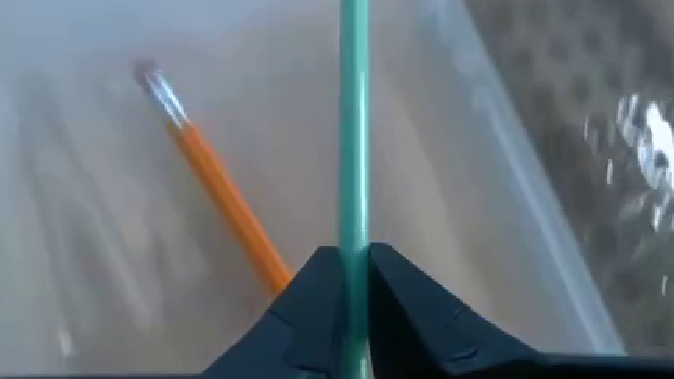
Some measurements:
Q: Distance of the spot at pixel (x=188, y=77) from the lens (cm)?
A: 15.5 centimetres
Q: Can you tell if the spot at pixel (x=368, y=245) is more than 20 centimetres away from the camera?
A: no
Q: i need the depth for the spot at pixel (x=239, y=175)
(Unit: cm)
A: 15.0 centimetres
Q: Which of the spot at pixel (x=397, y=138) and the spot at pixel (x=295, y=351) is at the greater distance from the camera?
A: the spot at pixel (x=397, y=138)
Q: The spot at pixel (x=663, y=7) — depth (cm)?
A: 21.0 centimetres
